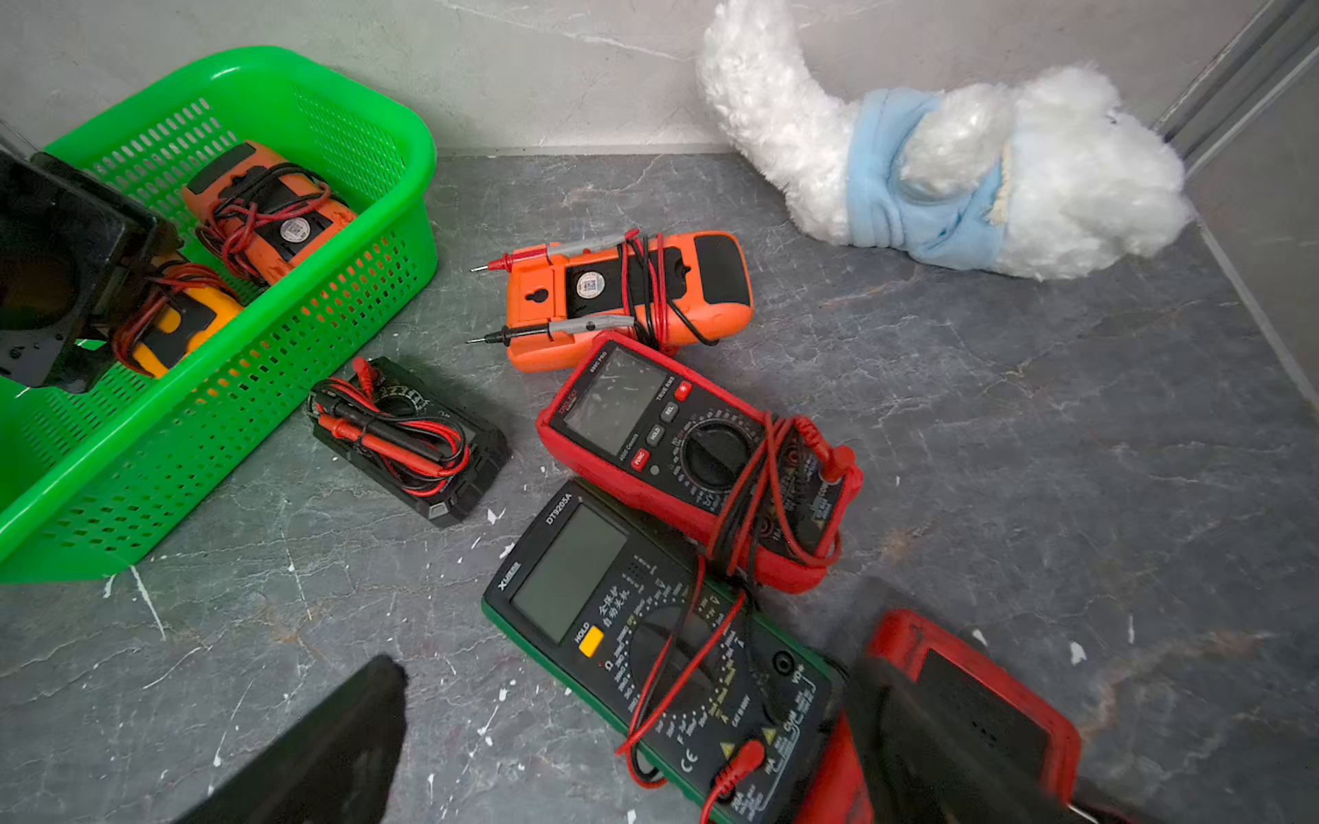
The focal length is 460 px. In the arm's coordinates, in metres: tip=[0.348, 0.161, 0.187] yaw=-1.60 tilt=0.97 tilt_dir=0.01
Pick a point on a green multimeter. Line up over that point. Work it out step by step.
Green multimeter: at (571, 570)
Going straight down, the gripper lands at: (655, 682)
Offset right in the picture ≈ -0.045 m
Offset up in the picture ≈ 0.049 m
Picture right, in the arm's axes = (cos(yaw), sin(yaw)) = (cos(-1.60), sin(-1.60)) = (-0.029, -1.000)
Picture up, in the arm's axes = (-sin(yaw), cos(yaw)) = (1.000, -0.029)
Move = offset right × picture right + offset up × picture up = -0.045 × (-0.029, -1.000) + 0.049 × (1.000, -0.029) = (0.050, 0.044) m
Goal = tip + move = (0.348, 0.161) + (0.050, 0.044) = (0.398, 0.205) m
Length of the move = √(0.050² + 0.044²) = 0.067 m
Lined up before the move (within 0.02 m)? 0.067 ≥ 0.02, so no
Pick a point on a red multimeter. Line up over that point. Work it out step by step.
Red multimeter: at (643, 421)
Going straight down, the gripper lands at: (655, 682)
Offset right in the picture ≈ -0.006 m
Offset up in the picture ≈ 0.121 m
Picture right, in the arm's axes = (cos(yaw), sin(yaw)) = (cos(-1.60), sin(-1.60)) = (-0.029, -1.000)
Picture up, in the arm's axes = (-sin(yaw), cos(yaw)) = (1.000, -0.029)
Move = offset right × picture right + offset up × picture up = -0.006 × (-0.029, -1.000) + 0.121 × (1.000, -0.029) = (0.121, 0.002) m
Goal = tip + move = (0.348, 0.161) + (0.121, 0.002) = (0.469, 0.163) m
Length of the move = √(0.121² + 0.002²) = 0.121 m
Lined up before the move (within 0.02 m)? 0.121 ≥ 0.02, so no
